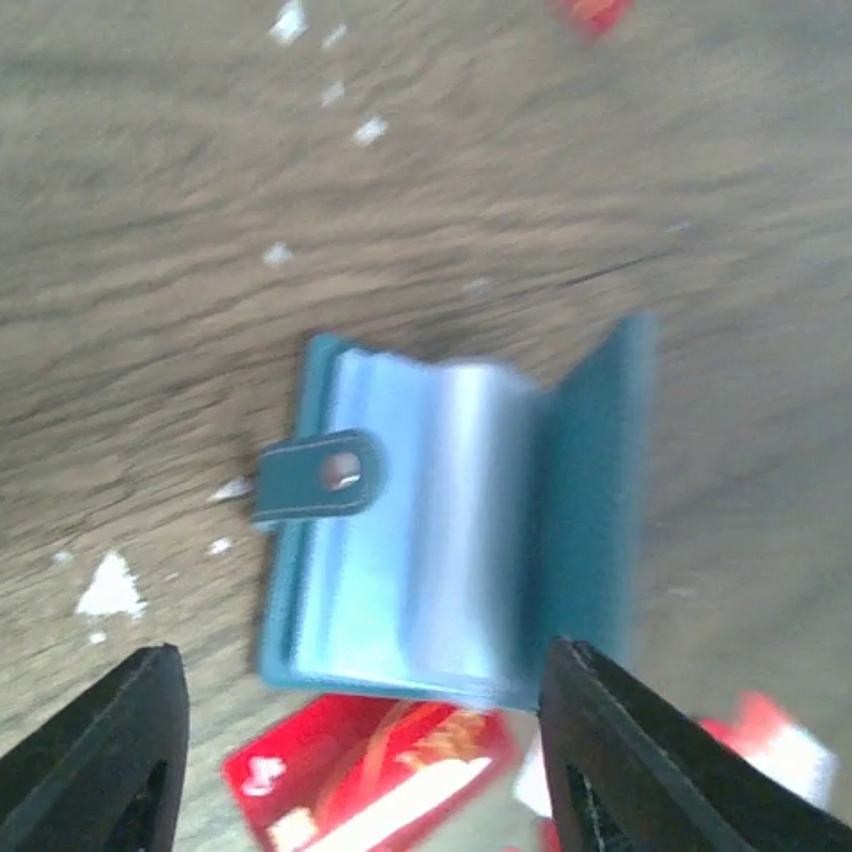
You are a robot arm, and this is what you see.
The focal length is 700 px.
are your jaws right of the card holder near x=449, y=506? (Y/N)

N

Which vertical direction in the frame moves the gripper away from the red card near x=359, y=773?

up

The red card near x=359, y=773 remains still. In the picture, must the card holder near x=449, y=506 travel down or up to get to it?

down

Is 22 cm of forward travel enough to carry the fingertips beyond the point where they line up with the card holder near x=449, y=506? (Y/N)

Y

